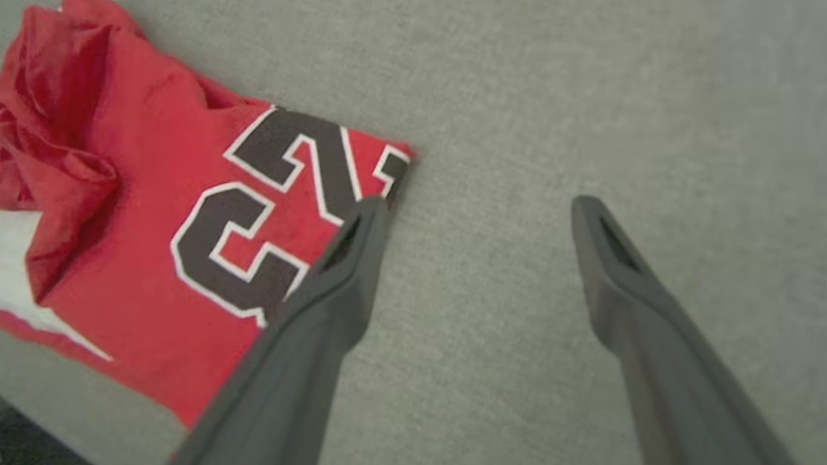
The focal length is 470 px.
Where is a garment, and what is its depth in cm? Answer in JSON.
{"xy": [152, 194], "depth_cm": 19.9}
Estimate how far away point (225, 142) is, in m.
0.200
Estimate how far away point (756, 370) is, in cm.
18.9
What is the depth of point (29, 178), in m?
0.197
